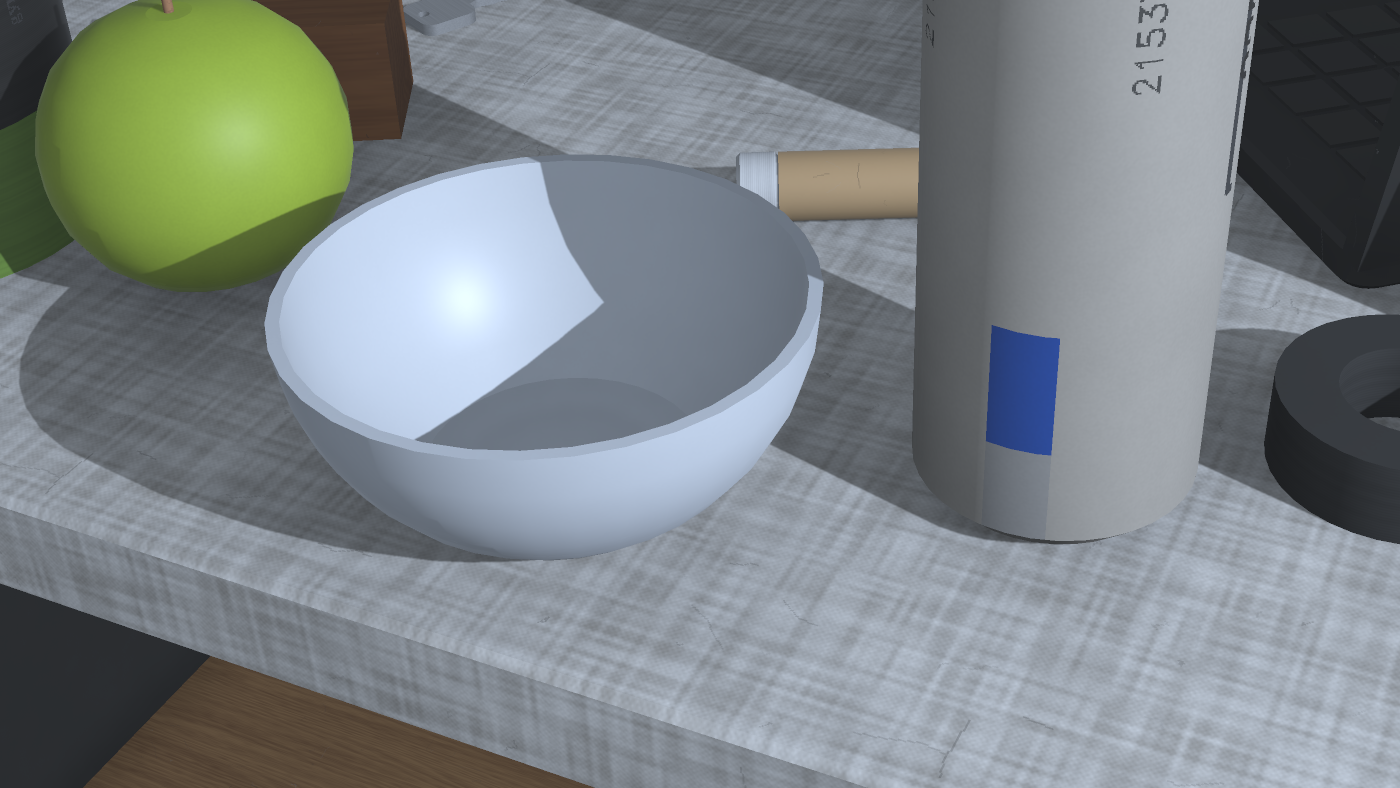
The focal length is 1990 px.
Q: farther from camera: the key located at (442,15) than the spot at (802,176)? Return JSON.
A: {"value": true}
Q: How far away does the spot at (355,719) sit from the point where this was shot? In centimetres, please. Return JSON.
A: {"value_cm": 125.0}
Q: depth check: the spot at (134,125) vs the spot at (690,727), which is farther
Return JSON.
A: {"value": "spot at (134,125)"}
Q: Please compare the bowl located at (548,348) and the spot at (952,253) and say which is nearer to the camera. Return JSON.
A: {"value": "spot at (952,253)"}
